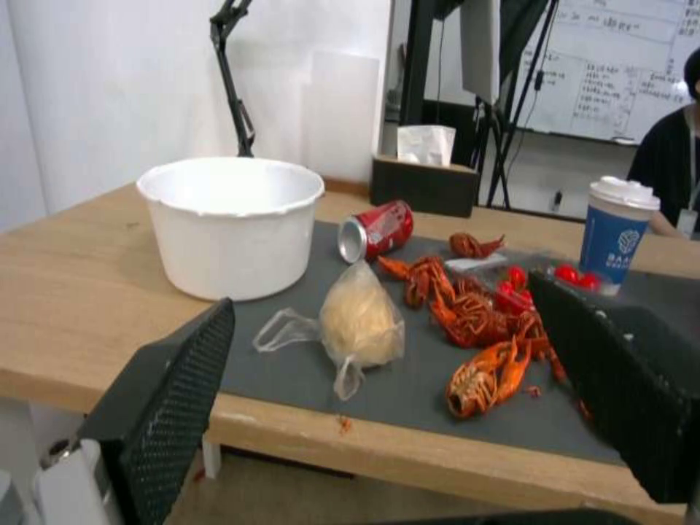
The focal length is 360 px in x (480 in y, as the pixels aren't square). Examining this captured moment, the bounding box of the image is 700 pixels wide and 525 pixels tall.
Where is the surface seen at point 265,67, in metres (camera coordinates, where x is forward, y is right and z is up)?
(0.824, -0.197, 0.346)

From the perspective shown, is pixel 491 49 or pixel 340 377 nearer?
pixel 340 377

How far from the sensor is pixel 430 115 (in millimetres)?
2578

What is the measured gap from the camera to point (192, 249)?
0.381 meters

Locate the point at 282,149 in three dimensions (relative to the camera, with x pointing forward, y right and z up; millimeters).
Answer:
(874, -165, 214)

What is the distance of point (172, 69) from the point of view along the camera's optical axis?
33.20 inches

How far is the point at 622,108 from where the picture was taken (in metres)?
2.301

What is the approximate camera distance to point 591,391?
9.3 centimetres

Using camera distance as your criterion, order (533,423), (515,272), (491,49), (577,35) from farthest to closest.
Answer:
(577,35) → (491,49) → (515,272) → (533,423)

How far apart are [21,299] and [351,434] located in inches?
14.71

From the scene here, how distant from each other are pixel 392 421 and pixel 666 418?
238 millimetres

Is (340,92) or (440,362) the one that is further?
(340,92)

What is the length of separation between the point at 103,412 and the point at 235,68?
87.1 centimetres

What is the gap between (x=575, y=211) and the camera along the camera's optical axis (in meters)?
2.758

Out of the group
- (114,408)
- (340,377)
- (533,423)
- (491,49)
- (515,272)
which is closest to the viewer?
(114,408)

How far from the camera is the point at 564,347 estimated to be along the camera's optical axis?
103 mm

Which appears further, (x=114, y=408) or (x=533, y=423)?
(x=533, y=423)

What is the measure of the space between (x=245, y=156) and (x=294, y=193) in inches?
9.75

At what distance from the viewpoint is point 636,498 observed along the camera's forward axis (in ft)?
0.857

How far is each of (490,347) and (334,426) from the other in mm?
199

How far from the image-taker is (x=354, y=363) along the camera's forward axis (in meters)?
0.318

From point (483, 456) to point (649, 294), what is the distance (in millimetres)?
470

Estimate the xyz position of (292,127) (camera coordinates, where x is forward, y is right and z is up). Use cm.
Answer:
(85.6, -13.7, 24.9)
